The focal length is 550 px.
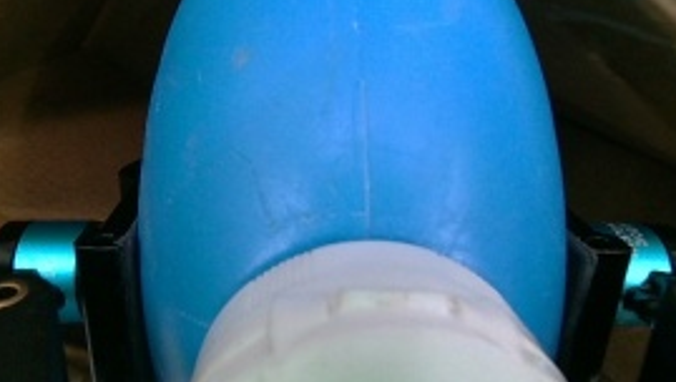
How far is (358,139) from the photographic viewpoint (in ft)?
0.244

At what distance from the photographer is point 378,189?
74 mm

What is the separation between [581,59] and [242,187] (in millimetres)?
58

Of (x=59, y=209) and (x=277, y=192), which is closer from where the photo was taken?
(x=277, y=192)

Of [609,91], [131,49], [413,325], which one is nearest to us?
[413,325]

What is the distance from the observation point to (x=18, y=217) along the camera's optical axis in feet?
0.300

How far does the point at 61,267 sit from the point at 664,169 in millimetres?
137

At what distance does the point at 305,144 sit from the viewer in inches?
2.92

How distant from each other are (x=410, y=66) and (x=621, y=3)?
30 mm

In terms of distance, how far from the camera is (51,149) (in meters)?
0.125

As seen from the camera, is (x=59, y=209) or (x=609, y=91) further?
(x=609, y=91)

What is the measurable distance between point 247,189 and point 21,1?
3.61 inches

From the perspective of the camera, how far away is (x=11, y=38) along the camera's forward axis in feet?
0.427

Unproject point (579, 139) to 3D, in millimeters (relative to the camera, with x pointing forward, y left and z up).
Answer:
(173, -72, 16)

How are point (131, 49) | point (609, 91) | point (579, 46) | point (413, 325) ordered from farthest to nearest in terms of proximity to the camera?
1. point (131, 49)
2. point (609, 91)
3. point (579, 46)
4. point (413, 325)

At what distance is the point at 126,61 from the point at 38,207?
0.425 feet

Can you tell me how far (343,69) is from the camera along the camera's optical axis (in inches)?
2.99

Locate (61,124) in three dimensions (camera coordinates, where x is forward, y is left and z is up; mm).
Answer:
(142, 76, 18)

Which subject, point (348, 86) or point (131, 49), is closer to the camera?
point (348, 86)

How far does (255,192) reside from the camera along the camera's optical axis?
7.4 cm

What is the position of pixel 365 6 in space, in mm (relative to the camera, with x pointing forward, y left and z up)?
(79, -4, 27)

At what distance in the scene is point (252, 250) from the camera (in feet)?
0.238
